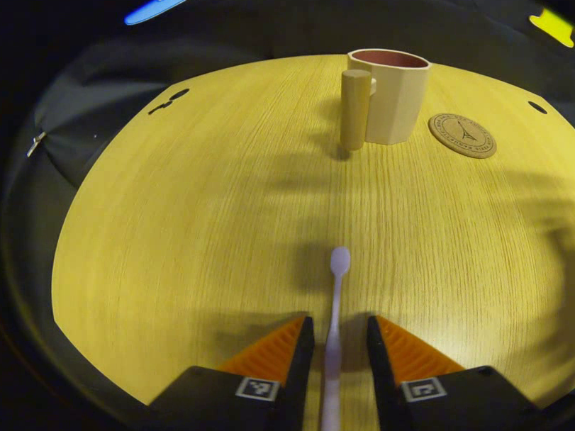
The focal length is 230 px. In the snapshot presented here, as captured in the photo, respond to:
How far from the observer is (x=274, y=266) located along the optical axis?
0.16m

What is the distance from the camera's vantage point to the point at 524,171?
0.488 feet

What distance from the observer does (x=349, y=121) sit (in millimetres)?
160

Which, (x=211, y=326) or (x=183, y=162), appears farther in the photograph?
(x=183, y=162)

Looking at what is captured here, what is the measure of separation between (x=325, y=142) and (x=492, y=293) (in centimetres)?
22.0

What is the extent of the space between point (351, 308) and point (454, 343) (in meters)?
0.08

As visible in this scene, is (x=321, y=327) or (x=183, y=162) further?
(x=183, y=162)

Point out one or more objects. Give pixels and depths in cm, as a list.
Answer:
- toothbrush [335,335]: 12.5 cm
- cup [393,94]: 14.7 cm

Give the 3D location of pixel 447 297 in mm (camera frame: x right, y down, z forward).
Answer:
(109, 66, 120)

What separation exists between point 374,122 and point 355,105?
0.152 feet

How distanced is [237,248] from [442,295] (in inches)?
6.31

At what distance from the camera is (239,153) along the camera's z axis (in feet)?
0.78

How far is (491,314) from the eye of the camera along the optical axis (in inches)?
3.97

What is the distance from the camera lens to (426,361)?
0.07m

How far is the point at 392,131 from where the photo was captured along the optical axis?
183 millimetres

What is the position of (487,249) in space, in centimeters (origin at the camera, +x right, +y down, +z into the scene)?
(15.6, 2.9, 12.6)

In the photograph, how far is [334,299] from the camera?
0.454 feet

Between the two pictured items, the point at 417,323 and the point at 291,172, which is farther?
the point at 291,172
